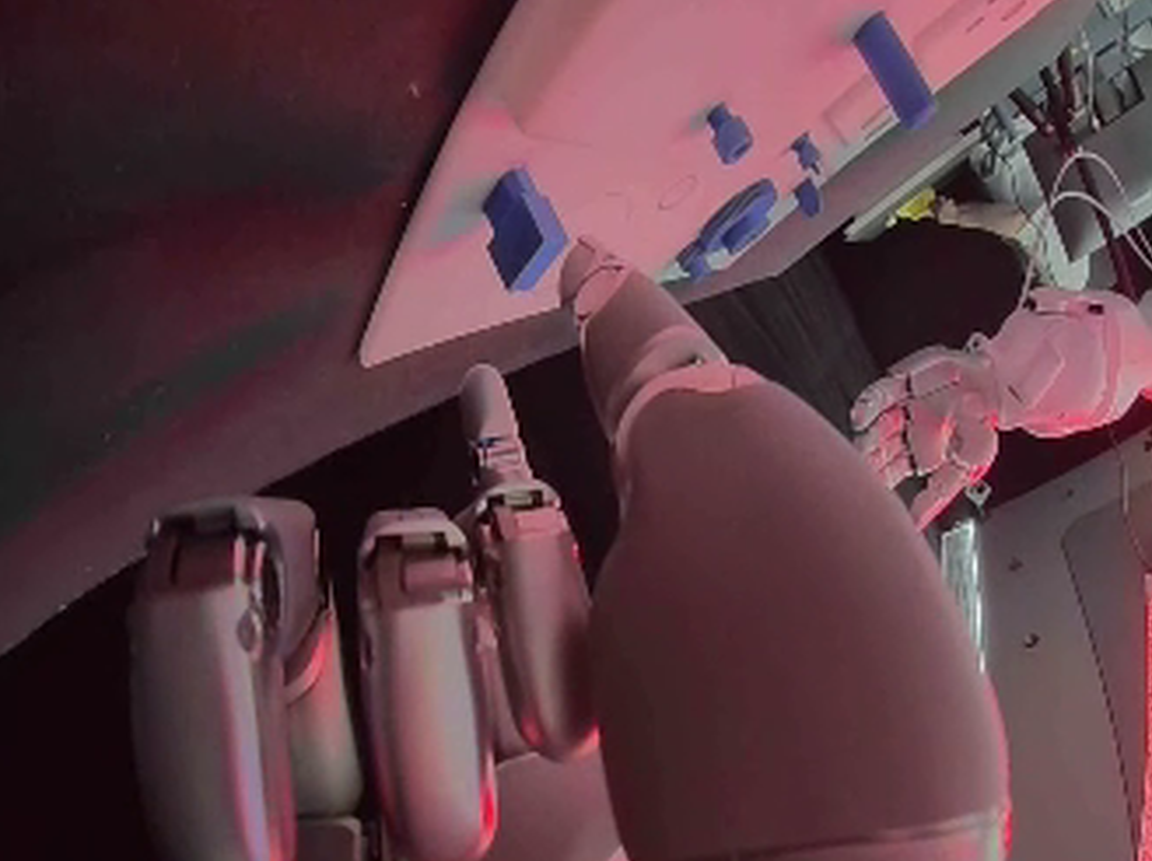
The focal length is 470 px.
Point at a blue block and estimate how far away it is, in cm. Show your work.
Location: (526, 239)
Opposite edges: (488, 245), (554, 213)
Span in pixels = √((554 - 488)² + (245 - 213)²) = 73 px
Real span ≈ 2.1 cm
Depth = focal length · real span / span in pixels = 470 · 2.1 / 73 = 13.5 cm
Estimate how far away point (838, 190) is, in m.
0.46
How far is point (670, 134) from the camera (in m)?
0.14
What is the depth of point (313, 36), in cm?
6.2
